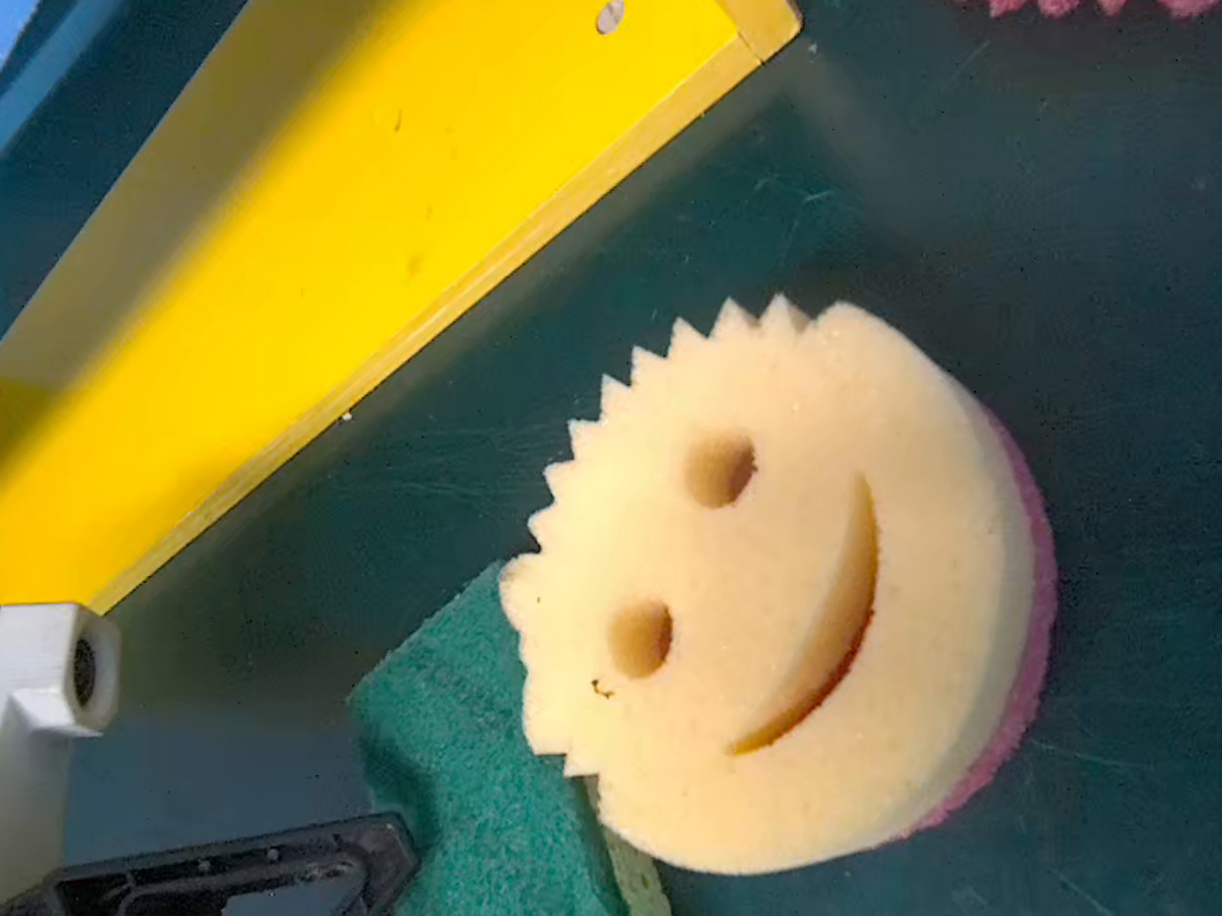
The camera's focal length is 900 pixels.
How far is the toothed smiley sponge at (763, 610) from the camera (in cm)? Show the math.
Physical span ≈ 9.3 cm
Edges: (592, 775), (977, 404)
Span in pixels = √((977 − 592)² + (775 − 404)²) = 535 px
Distance from the camera = focal length × physical span ÷ span in pixels = 900 × 9.3 ÷ 535 = 15.6 cm
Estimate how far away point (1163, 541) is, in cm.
15.9
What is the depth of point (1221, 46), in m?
0.164
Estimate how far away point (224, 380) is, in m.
0.360
